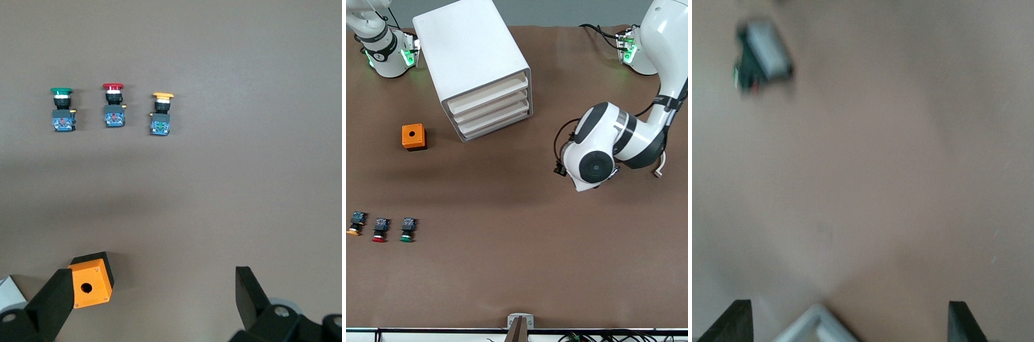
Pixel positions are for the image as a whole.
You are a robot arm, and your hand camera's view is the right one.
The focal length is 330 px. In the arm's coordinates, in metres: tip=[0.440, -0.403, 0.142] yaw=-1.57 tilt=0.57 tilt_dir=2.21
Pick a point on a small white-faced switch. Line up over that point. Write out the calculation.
Small white-faced switch: pixel (765, 57)
Going straight down, the gripper lands at: (937, 202)
Gap right in the picture ≈ -0.148 m
Gap up in the picture ≈ 0.117 m
Picture right, in the arm's axes = (cos(yaw), sin(yaw)) = (cos(-1.57), sin(-1.57)) = (0.001, -1.000)
Picture up, in the arm's axes = (-sin(yaw), cos(yaw)) = (1.000, 0.001)
Move = gap right × picture right + gap up × picture up = -0.148 × (0.001, -1.000) + 0.117 × (1.000, 0.001) = (0.117, 0.148) m
New position = tip + move = (0.440, -0.403) + (0.117, 0.148) = (0.557, -0.255) m
Length of the move = √(0.117² + 0.148²) = 0.189 m
Lined up already (within 0.02 m)? 0.189 ≥ 0.02, so no
